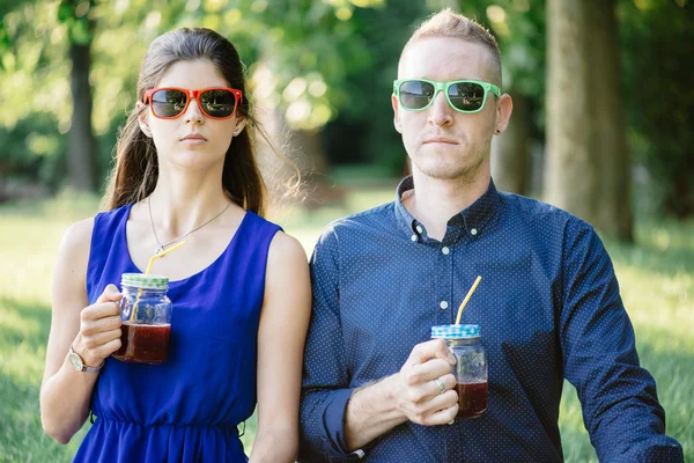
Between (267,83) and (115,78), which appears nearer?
(267,83)

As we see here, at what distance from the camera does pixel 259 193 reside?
12.3ft

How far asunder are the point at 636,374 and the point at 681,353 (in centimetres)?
332

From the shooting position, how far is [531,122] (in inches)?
949

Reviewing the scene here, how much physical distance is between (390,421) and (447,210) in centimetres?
79

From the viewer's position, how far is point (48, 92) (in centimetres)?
2370

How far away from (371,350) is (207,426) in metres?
0.63

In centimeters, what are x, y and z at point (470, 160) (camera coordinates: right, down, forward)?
(44, -26, 329)

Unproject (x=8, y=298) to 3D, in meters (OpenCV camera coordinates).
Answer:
(-3.14, 0.62, 8.51)

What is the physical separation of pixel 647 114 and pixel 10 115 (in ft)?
51.0

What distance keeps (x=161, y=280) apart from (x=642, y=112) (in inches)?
615

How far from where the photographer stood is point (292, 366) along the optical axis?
3.25m

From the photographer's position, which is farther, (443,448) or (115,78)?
(115,78)

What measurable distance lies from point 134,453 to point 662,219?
1579 cm

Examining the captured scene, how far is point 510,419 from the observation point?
3111 millimetres

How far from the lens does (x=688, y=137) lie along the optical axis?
55.8 ft

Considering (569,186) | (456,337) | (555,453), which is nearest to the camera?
(456,337)

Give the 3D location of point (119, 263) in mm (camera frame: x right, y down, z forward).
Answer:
(-825, 115, 3326)

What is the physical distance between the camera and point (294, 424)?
3.25 meters

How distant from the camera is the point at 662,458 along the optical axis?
2.79 metres

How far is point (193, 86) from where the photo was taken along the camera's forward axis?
3.35 m

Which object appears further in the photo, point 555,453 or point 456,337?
point 555,453

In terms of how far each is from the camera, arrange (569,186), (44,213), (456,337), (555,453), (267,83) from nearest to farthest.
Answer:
(456,337) < (555,453) < (569,186) < (267,83) < (44,213)
